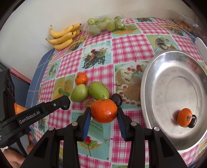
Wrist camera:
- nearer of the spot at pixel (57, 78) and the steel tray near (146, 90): the steel tray near (146, 90)
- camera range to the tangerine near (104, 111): 10cm
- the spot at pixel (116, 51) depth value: 22cm
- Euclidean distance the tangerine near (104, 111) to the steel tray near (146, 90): 9cm
